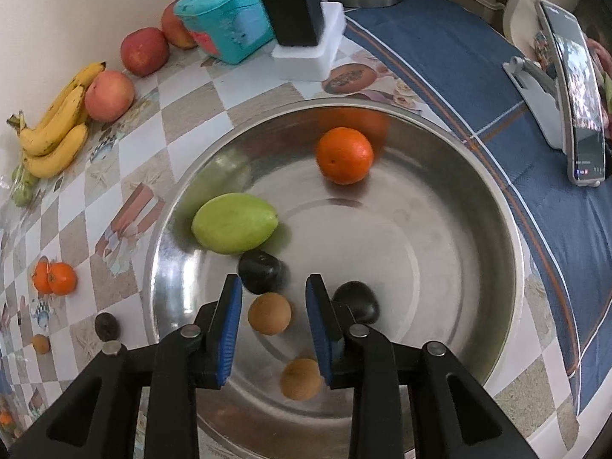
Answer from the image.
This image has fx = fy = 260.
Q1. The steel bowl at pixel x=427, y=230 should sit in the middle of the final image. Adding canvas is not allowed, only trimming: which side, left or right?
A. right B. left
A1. B.

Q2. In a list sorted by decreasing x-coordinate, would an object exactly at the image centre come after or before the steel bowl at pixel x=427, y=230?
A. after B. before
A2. A.

